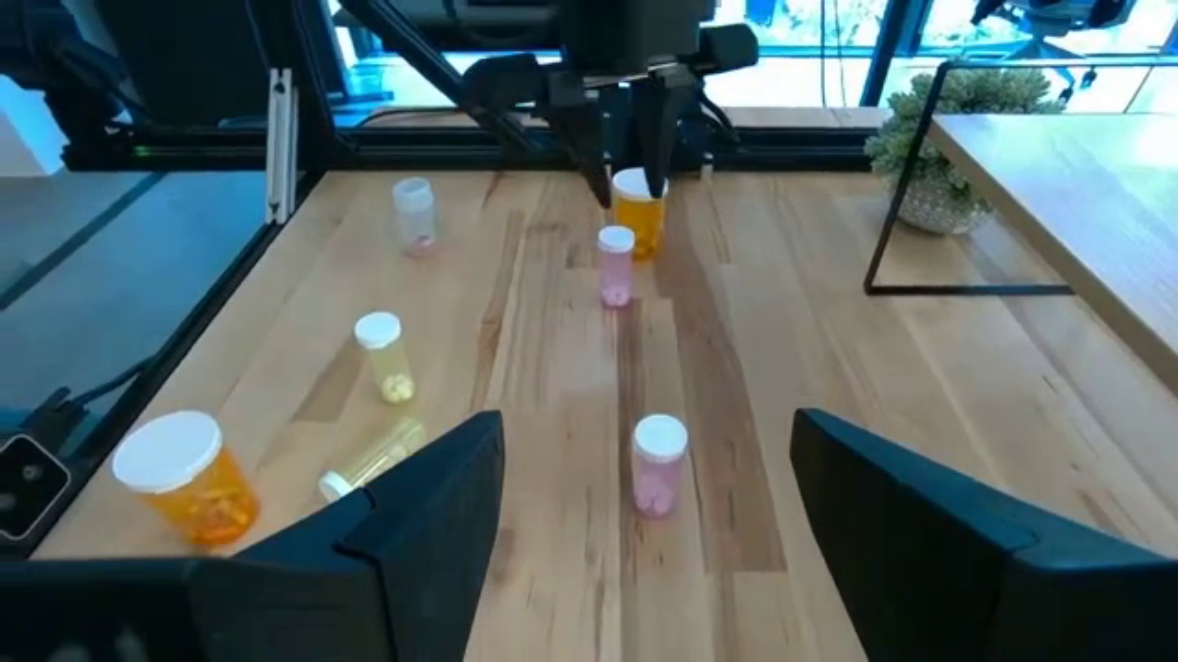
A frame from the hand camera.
- Suppose you tipped the photo onto its side so its top edge faced right. Which of the upright orange medicine bottle located at [639, 214] or the pink bottle located at [658, 482] would sit nearer the left edge?
(A) the pink bottle
(B) the upright orange medicine bottle
- A
- If this picture were rotated 90 degrees counterclockwise, which of the upright orange medicine bottle located at [639, 214] or the pink bottle located at [658, 482] would be further left?
(A) the pink bottle
(B) the upright orange medicine bottle
- B
- Suppose the upright orange medicine bottle located at [639, 214] were placed in the pink bottle located at [658, 482]'s spot. Would it appear larger in the camera image than it does now?
(A) yes
(B) no
- A
- Switching sharp focus from the pink bottle located at [658, 482] to the upright orange medicine bottle located at [639, 214], should the focus distance move nearer or farther?
(A) nearer
(B) farther
- B
